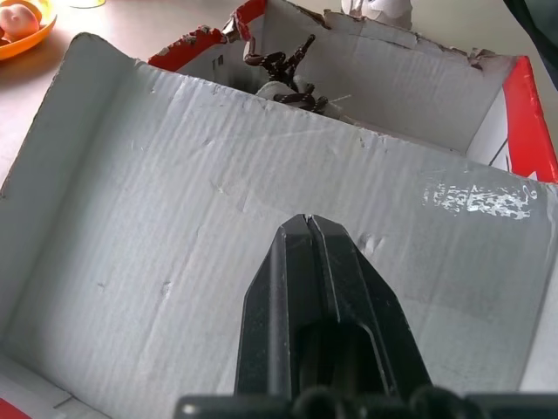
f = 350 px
What's the distance from my viewpoint to the spot at pixel (345, 291)? Round it. 6 centimetres.
Need to know how much deeper the spot at pixel (16, 330) is than the spot at pixel (383, 303). Round it. 7 centimetres.
What's the range from the camera to the spot at pixel (483, 356)? Round it. 11 centimetres.
What's the range from the camera to the spot at pixel (441, 379)? Round it. 11 centimetres.
please estimate depth for the spot at pixel (430, 335)
Round it. 11 centimetres.
